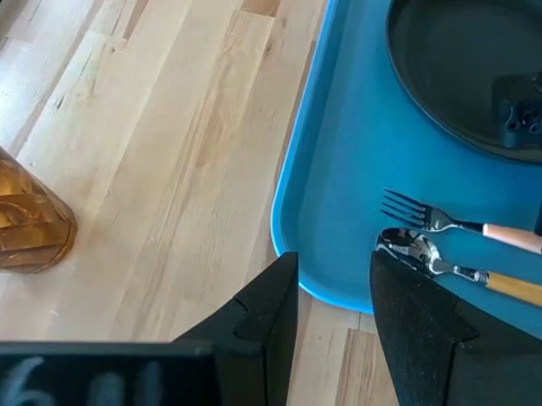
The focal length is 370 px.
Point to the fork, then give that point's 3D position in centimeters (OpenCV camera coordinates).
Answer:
[447, 223], at (15.4, 1.8, 30.5)

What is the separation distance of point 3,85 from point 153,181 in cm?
17.9

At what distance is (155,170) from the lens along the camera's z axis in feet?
1.102

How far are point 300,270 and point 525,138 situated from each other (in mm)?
179

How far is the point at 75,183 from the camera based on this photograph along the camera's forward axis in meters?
0.334

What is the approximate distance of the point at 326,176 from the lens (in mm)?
326

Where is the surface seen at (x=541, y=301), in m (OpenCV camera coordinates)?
(0.221, 0.081, 0.277)

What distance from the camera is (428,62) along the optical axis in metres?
0.359

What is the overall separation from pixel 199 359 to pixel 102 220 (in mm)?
316

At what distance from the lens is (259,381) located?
55 millimetres

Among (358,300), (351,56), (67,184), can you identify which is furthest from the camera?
(351,56)

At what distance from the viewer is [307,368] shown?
0.904 ft

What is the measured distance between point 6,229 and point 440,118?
345 millimetres

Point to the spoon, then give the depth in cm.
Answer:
(483, 276), 28.3 cm

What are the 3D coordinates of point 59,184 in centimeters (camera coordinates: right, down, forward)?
(-18.2, -1.6, 33.4)

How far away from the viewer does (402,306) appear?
0.251ft

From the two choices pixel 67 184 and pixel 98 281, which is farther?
pixel 67 184

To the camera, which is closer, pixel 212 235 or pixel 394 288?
pixel 394 288

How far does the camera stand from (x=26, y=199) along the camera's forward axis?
248 millimetres
